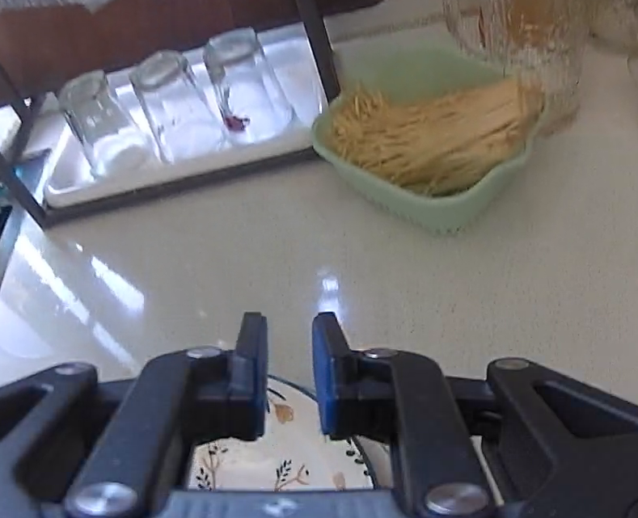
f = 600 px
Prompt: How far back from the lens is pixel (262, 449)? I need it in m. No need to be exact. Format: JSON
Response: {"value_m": 0.31}

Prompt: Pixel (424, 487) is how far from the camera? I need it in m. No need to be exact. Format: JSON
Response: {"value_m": 0.06}

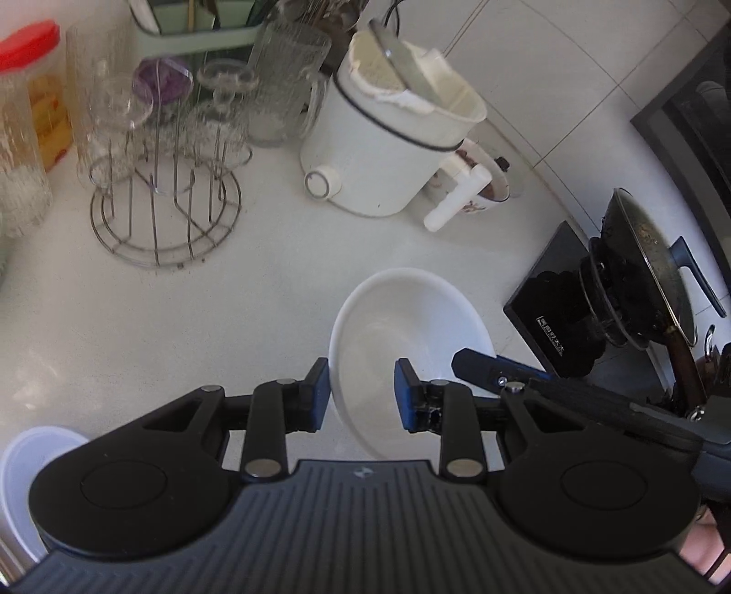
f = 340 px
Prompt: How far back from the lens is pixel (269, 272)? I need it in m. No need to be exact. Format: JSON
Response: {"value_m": 0.33}

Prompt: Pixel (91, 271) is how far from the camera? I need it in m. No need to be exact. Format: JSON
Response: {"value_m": 0.24}

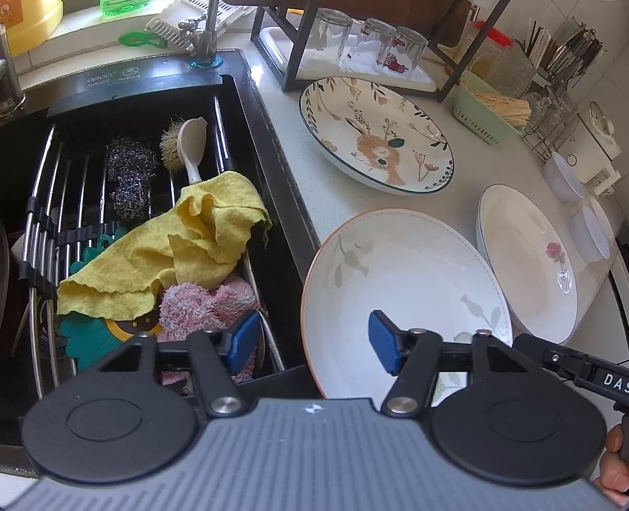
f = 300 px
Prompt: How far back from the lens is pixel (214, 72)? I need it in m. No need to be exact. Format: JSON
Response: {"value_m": 0.31}

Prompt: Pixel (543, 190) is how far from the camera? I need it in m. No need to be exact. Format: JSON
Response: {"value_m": 0.43}

